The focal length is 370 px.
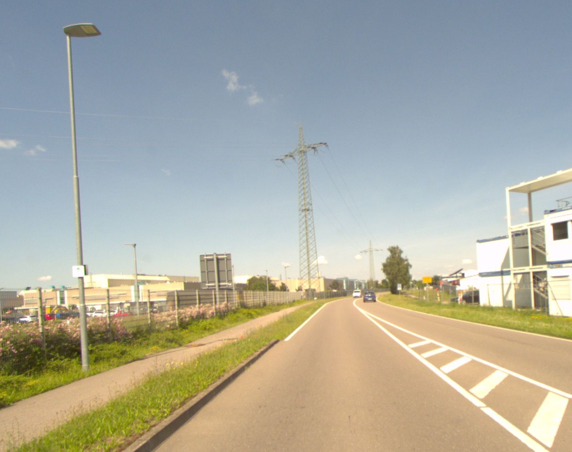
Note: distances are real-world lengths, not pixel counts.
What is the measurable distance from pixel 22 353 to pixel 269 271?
43.1 meters

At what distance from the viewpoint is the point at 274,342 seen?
1182 centimetres

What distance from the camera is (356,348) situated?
10136mm

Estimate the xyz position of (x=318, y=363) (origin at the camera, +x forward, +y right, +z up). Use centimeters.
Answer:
(838, 78, -324)

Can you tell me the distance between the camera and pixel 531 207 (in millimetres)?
25197

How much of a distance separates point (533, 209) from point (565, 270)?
9.41m

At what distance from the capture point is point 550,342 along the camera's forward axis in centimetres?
941

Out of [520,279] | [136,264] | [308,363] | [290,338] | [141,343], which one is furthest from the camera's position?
[520,279]

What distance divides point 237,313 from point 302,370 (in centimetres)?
1780

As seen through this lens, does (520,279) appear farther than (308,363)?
Yes

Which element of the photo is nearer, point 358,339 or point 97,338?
point 97,338

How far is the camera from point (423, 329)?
1426 cm

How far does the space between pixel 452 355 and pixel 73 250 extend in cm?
922

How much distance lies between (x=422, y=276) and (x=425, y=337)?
1040 inches

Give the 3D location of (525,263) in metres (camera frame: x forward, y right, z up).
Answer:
(25.19, 17.43, -2.60)

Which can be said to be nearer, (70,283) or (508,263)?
(70,283)

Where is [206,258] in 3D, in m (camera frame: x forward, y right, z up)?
(26.40, -5.29, -2.41)

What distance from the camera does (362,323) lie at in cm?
1764

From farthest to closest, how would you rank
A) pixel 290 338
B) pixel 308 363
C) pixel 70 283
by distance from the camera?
1. pixel 290 338
2. pixel 70 283
3. pixel 308 363

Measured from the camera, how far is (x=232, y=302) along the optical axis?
2447cm

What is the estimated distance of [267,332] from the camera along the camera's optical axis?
14.7 meters

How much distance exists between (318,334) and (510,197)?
1832 cm

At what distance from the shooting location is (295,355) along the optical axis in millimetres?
9737
